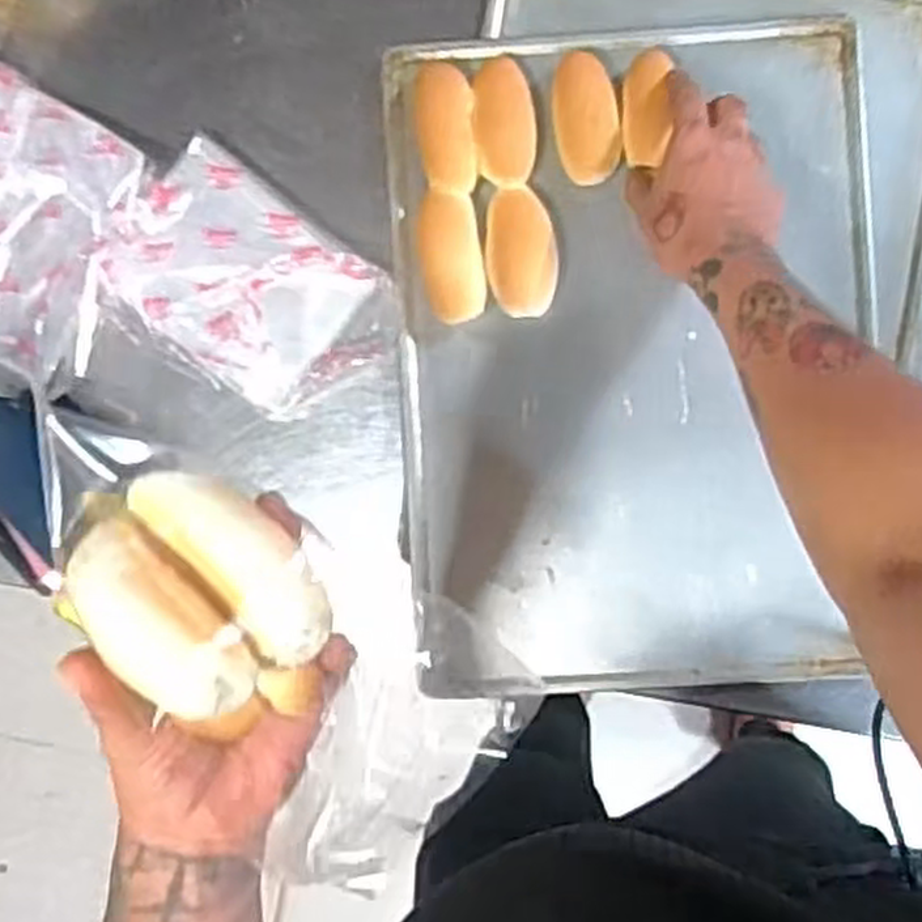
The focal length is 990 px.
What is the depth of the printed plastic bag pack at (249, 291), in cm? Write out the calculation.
Edges: (146, 177), (385, 361)
Real size ≈ 20.7 cm
Size in the image = √((385 − 146)² + (361 − 177)²) = 302 px
Distance from the camera = focal length × real size ÷ size in the image = 990 × 20.7 ÷ 302 = 67.9 cm
